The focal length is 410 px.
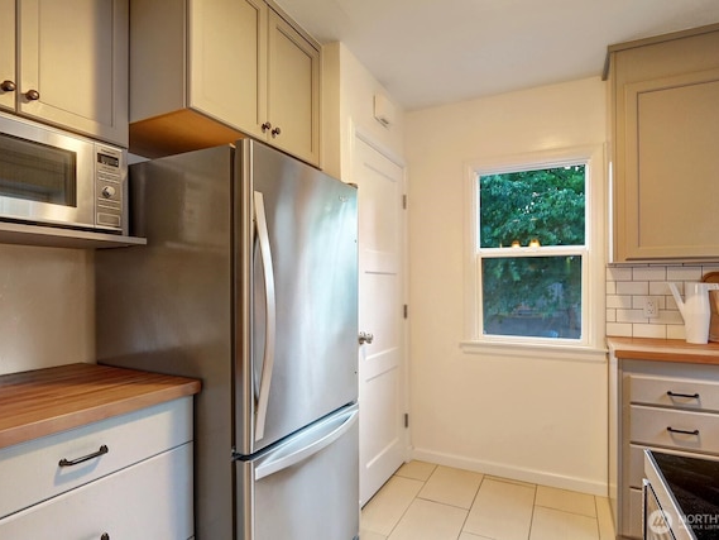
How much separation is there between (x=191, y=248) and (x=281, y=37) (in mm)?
1089

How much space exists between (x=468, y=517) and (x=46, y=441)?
2.02 m

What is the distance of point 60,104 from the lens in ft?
4.06

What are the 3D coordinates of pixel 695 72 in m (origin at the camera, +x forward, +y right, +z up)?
(2.00, 1.66, 0.97)

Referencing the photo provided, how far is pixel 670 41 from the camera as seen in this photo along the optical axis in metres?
2.05

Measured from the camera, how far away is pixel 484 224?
110 inches

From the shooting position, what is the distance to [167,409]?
1.23m

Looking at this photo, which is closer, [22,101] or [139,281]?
[22,101]

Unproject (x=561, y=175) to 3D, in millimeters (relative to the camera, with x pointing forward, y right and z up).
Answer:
(2592, 1291, 605)

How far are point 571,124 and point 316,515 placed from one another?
8.25 ft

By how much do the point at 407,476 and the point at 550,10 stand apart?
2707 millimetres

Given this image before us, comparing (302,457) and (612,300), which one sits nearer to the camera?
(302,457)

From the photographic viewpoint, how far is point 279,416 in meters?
1.37

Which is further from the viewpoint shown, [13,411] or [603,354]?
[603,354]

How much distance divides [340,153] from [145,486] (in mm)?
1569

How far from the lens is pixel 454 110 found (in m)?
2.80

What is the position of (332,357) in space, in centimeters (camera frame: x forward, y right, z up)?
(168, -11, -36)

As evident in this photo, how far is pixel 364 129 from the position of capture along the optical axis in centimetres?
229

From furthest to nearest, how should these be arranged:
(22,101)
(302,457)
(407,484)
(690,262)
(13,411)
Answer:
(407,484) > (690,262) > (302,457) > (22,101) > (13,411)

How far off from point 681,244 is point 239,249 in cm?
211

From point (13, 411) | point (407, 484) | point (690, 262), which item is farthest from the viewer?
point (407, 484)

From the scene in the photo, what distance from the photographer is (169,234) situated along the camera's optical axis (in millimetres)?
1389

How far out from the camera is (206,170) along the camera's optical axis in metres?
1.31
